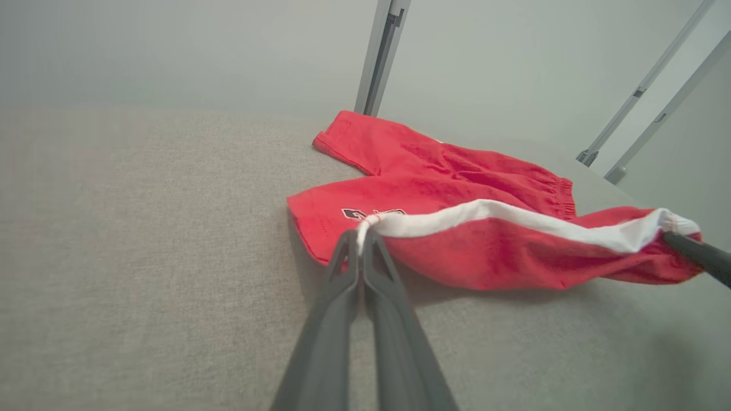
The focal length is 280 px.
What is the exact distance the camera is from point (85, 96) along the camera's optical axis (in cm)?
50.5

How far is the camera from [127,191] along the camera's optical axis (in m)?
0.21

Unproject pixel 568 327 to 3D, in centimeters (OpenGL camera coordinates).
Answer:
(16.3, -8.8, -22.1)

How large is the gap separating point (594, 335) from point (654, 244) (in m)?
0.09

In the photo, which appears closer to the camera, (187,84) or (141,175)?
(141,175)

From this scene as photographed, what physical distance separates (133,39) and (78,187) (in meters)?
0.45

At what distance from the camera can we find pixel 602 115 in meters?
1.01

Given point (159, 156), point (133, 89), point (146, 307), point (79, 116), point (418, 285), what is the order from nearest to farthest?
point (146, 307), point (418, 285), point (159, 156), point (79, 116), point (133, 89)

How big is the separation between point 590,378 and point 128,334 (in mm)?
298

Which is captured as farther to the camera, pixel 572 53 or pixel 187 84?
pixel 572 53

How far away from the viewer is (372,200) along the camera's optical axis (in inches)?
9.57

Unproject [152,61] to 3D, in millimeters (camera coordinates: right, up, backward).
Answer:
(-396, 293, -508)

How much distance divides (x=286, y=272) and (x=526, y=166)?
12.24 inches

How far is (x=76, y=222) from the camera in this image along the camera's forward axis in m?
0.18

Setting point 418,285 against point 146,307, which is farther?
point 418,285

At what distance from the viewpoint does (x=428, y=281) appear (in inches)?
8.44

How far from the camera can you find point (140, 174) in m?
0.23

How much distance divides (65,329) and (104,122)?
0.24 metres

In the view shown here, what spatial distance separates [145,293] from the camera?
0.16 meters

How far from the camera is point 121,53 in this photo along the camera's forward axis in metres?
0.48

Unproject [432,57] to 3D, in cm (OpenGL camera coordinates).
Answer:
(16.5, 39.7, -68.4)

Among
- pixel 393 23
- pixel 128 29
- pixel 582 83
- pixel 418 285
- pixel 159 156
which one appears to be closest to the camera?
pixel 418 285

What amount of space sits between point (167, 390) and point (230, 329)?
0.04 metres
